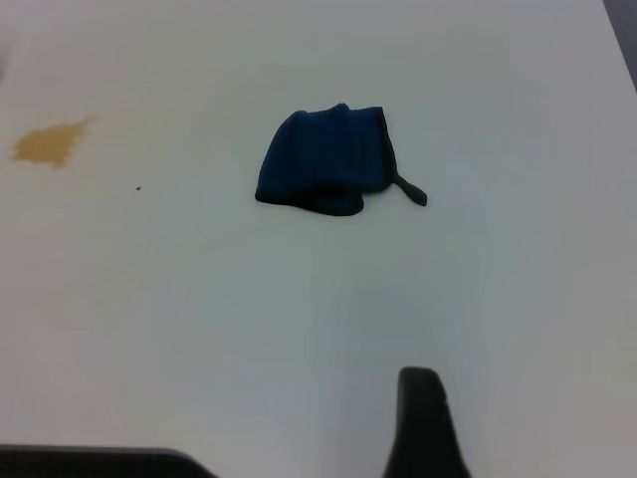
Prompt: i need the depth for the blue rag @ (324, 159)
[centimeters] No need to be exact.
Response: 60

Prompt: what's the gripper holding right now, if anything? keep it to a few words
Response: nothing

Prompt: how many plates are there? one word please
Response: zero

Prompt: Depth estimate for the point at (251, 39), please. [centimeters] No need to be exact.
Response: 71

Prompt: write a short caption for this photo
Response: dark blue cloth on a white table

